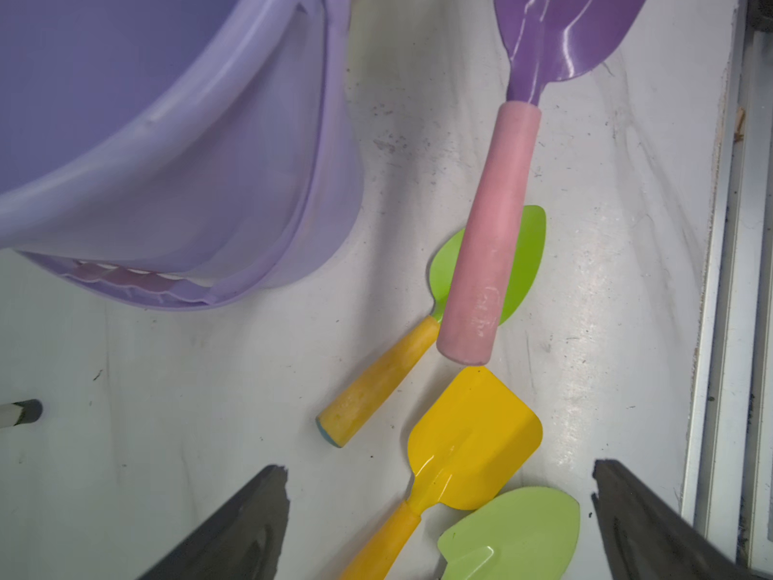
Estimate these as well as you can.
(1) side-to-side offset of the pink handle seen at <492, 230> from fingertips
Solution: right: 2.9 cm
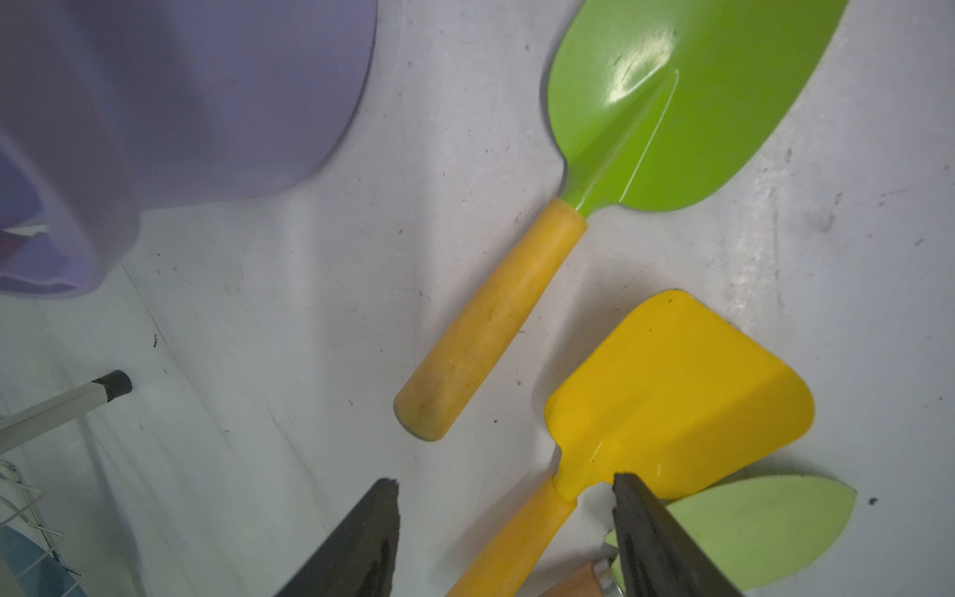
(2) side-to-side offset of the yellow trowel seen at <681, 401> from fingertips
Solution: right: 7.6 cm
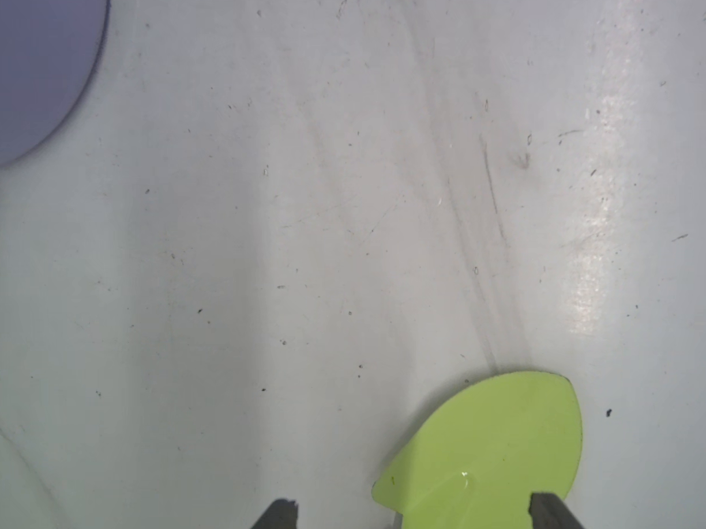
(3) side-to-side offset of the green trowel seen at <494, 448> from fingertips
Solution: right: 4.6 cm
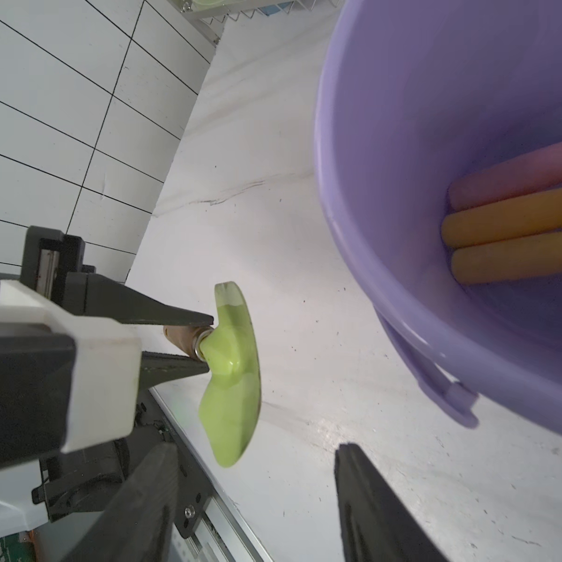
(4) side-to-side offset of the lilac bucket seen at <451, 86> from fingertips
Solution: right: 10.9 cm
